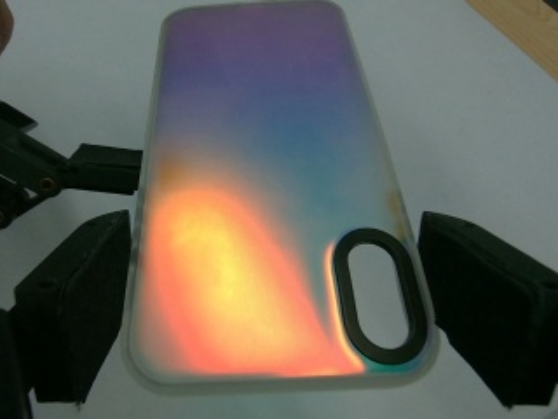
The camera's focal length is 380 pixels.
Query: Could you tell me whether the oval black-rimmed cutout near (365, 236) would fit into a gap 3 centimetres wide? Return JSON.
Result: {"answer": true}
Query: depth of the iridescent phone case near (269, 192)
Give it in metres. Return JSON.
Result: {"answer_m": 0.090}
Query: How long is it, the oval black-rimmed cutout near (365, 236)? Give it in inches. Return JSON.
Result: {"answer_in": 1.1}
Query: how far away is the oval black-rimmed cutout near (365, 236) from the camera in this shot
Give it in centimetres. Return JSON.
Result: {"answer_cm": 8.4}
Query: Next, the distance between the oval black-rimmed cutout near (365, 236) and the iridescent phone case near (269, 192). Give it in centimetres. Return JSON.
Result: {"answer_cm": 2.4}
